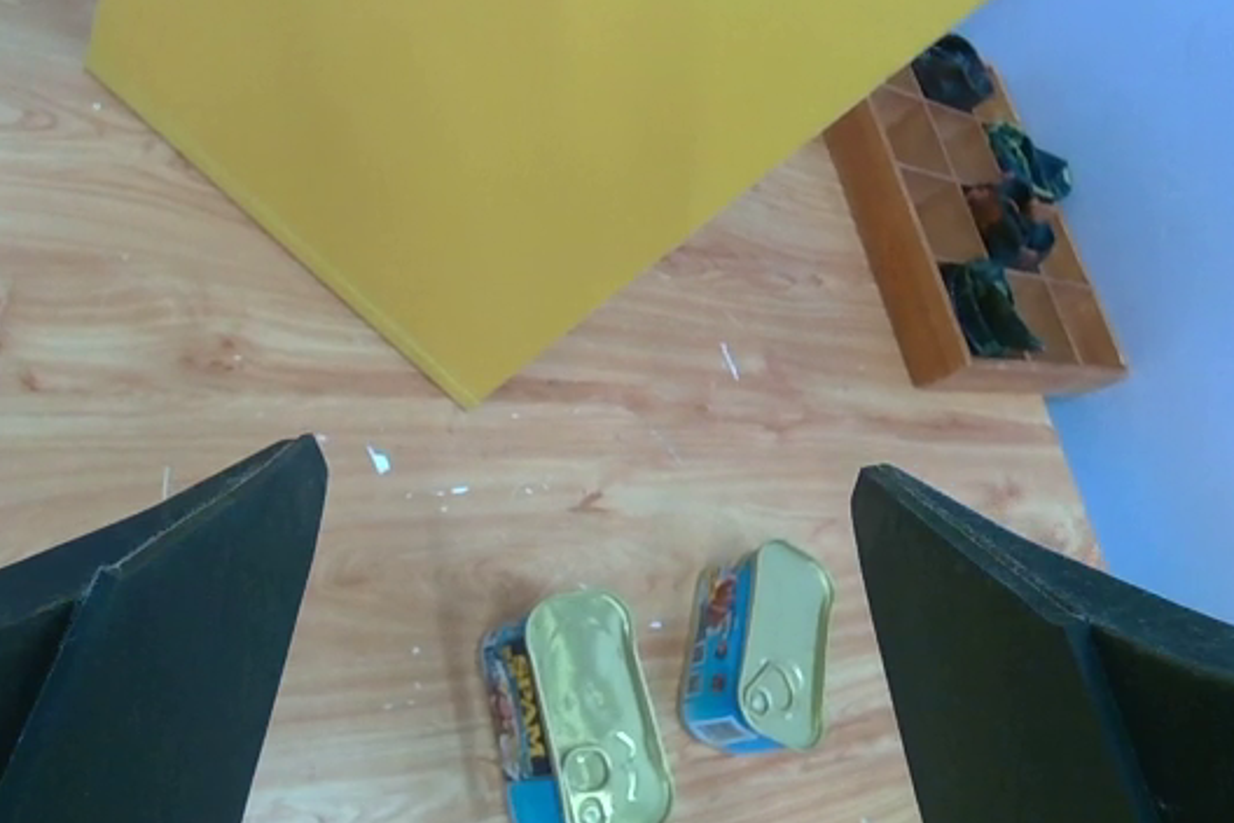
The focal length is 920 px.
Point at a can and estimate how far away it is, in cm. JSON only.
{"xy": [585, 763], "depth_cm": 36.6}
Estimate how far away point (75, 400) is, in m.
0.36
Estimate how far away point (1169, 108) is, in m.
0.80
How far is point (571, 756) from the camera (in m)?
0.36
